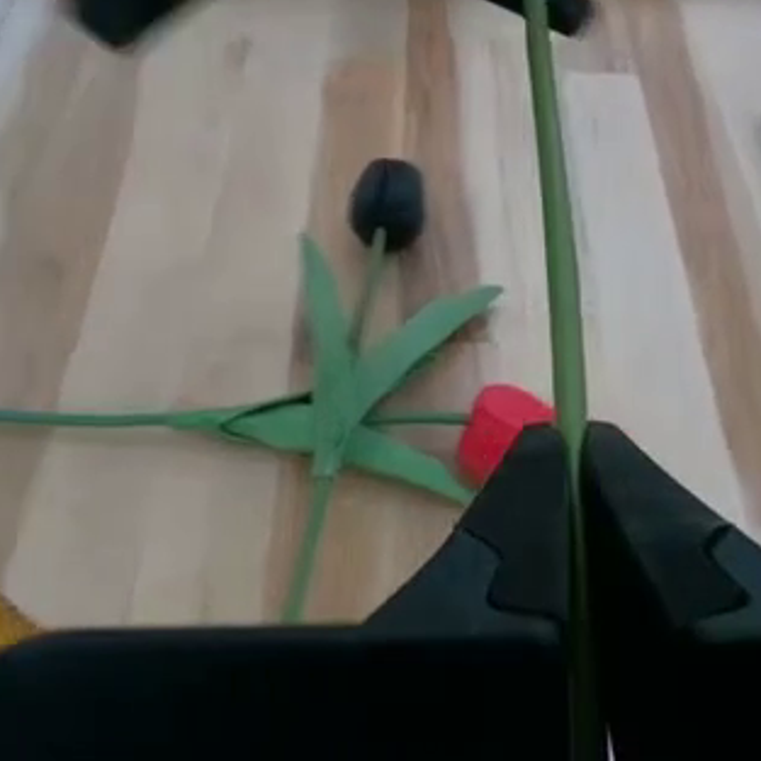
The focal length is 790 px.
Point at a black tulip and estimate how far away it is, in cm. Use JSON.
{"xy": [390, 190], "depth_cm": 34.5}
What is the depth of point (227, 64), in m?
0.430
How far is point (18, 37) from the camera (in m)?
0.432
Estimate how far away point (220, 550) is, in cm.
27.6
